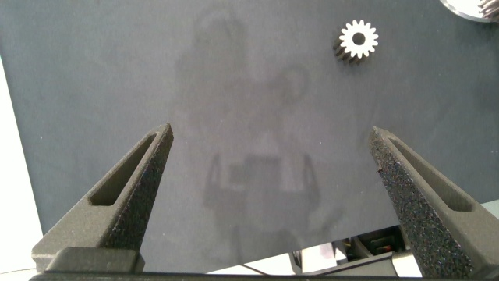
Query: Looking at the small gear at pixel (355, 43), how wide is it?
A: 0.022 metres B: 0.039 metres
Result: B
